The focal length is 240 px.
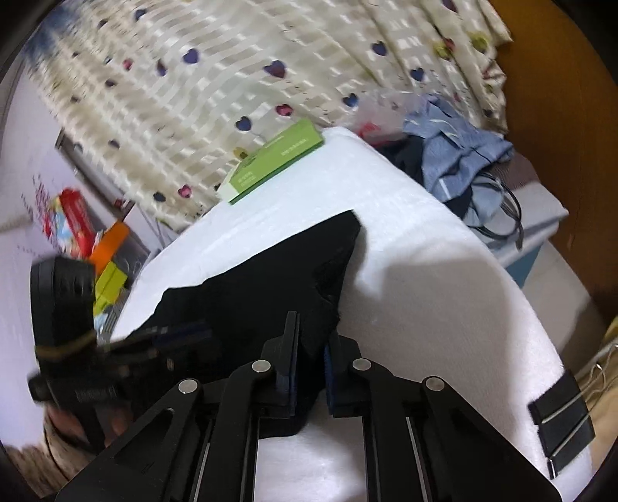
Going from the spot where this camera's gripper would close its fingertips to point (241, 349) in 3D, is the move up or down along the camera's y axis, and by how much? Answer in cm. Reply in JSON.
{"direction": "down", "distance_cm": 3.4}

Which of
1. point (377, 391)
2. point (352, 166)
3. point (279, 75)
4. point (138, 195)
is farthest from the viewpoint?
point (138, 195)

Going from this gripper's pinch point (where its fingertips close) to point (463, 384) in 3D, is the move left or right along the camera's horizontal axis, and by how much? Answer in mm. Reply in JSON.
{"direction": "right", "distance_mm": 76}

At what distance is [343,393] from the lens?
0.07 m

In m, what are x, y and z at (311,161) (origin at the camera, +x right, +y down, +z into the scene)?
(0.008, -0.170, 0.389)

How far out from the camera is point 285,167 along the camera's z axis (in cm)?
43.6

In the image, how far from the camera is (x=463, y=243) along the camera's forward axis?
13.6 cm

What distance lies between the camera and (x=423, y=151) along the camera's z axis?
0.41 metres

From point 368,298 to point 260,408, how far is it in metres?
0.11

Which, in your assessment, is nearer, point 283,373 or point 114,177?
point 283,373

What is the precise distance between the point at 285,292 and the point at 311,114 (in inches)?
22.41

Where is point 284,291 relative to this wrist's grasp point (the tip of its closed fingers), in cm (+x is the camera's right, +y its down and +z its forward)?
(-1.9, -1.1, 6.1)

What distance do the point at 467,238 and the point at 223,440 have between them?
17.1 cm

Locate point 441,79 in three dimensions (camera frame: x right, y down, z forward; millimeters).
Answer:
(383, -513, 452)

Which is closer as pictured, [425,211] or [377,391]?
[377,391]

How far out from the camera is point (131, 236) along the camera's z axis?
31.31 inches

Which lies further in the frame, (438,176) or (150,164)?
(150,164)

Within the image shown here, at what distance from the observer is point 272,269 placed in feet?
0.73

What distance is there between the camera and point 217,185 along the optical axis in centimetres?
65.1

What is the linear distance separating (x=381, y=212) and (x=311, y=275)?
8.5 centimetres

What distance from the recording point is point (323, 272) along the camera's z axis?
17.6 cm

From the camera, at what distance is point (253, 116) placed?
554mm

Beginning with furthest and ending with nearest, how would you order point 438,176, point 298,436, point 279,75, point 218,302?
1. point 279,75
2. point 438,176
3. point 218,302
4. point 298,436

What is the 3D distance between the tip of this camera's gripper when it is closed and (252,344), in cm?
6.6

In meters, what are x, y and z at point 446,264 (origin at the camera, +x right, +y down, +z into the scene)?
(0.090, 0.003, 0.135)

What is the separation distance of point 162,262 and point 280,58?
24.90 inches

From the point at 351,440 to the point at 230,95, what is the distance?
2.307ft
